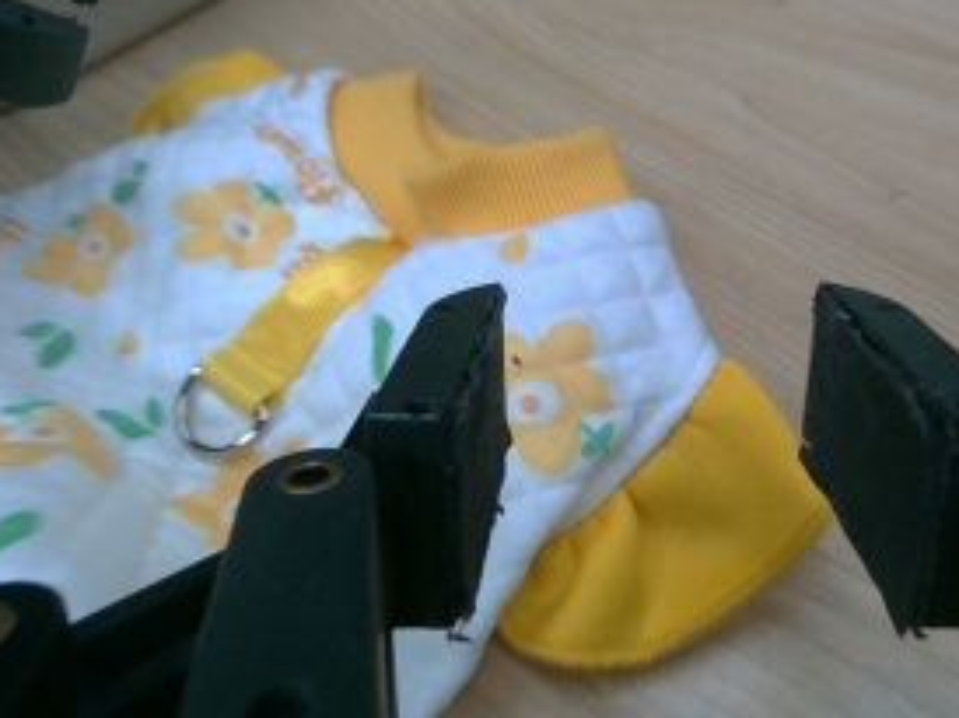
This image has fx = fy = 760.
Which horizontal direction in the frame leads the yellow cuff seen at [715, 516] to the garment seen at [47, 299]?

left

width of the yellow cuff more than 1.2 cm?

yep

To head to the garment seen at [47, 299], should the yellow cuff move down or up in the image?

up

